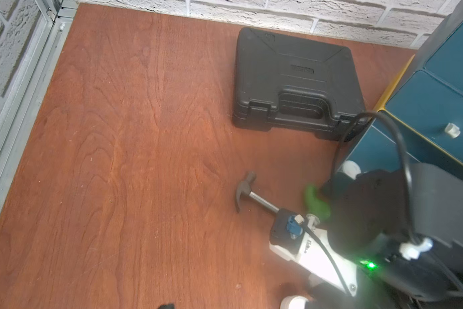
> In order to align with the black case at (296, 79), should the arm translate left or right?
Right.
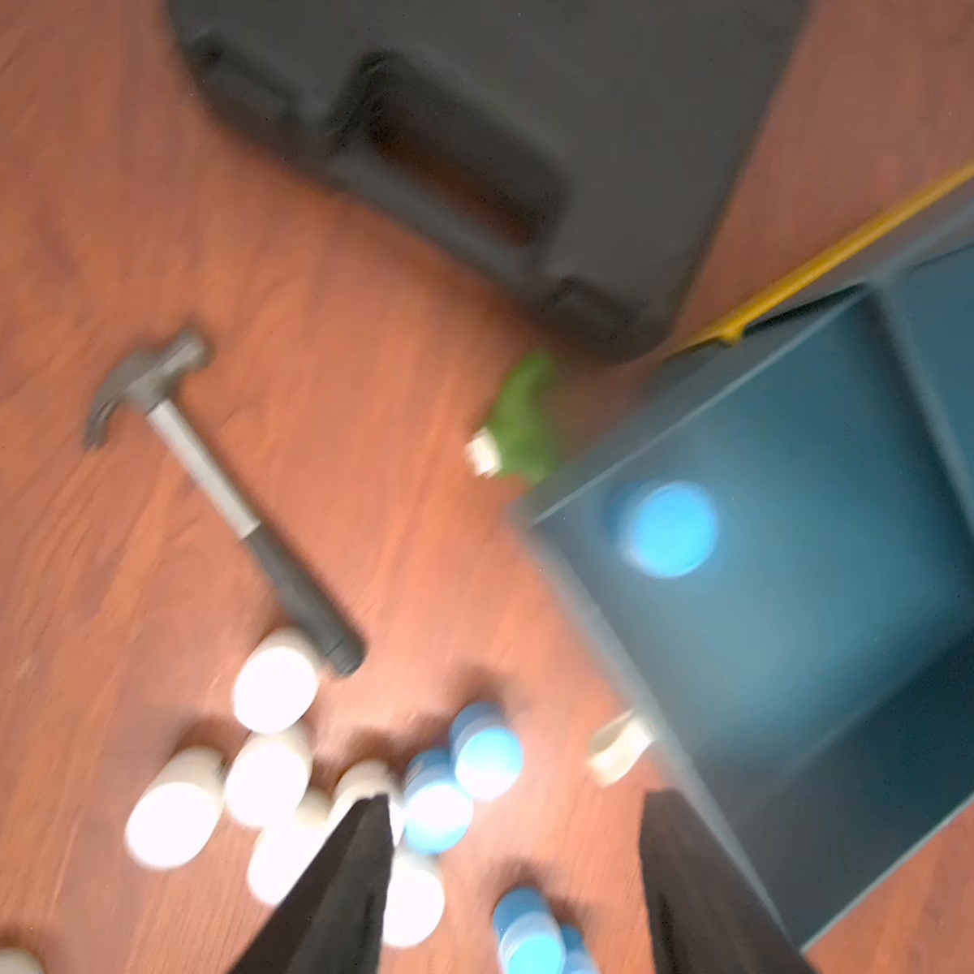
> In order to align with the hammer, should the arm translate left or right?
Left.
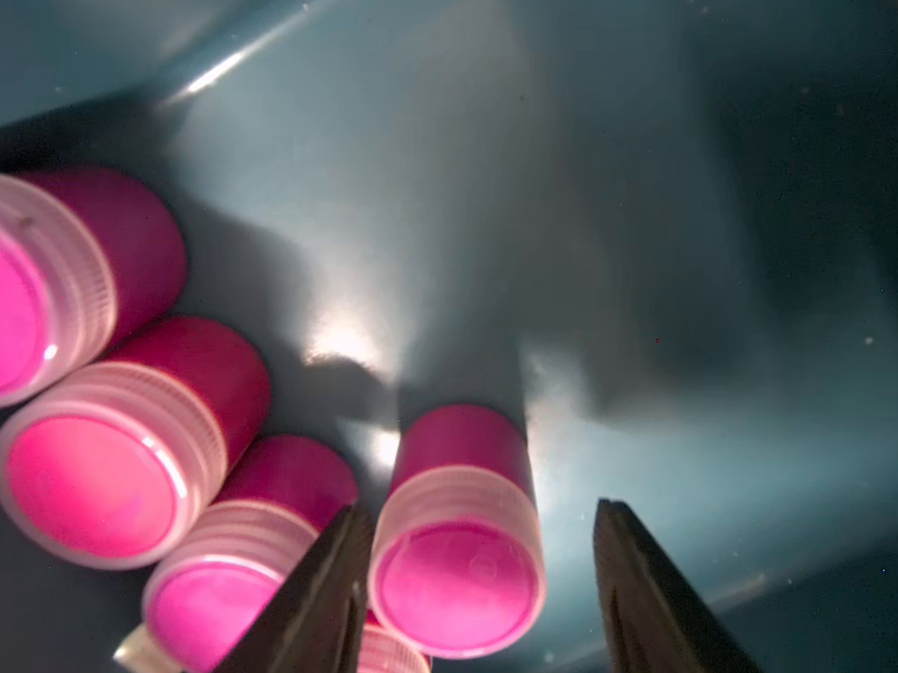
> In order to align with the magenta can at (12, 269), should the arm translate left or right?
Left.
